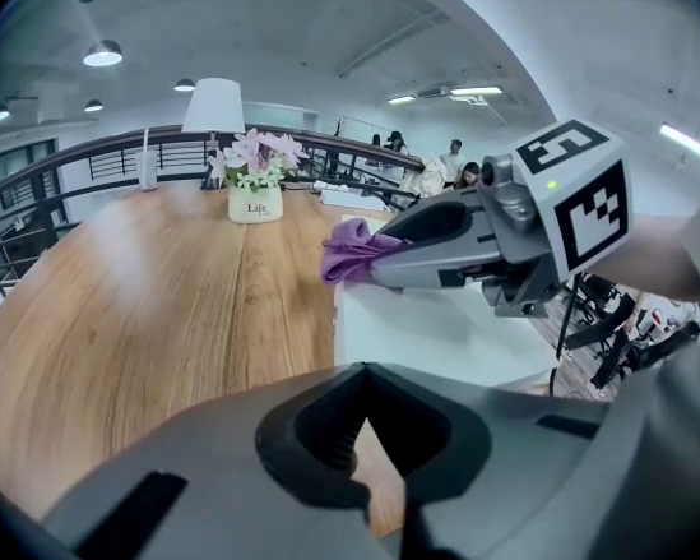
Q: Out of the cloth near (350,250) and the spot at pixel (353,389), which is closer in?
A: Pretty sure it's the spot at pixel (353,389).
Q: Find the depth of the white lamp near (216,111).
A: Somewhere near 41.5 centimeters.
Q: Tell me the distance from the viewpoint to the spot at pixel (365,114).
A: Depth: 424.1 centimeters.
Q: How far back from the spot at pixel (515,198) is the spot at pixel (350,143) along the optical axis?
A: Approximately 79.8 centimeters.
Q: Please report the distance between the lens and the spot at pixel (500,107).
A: Its depth is about 242.0 centimeters.
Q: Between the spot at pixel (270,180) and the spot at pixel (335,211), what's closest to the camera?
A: Looks like the spot at pixel (270,180).
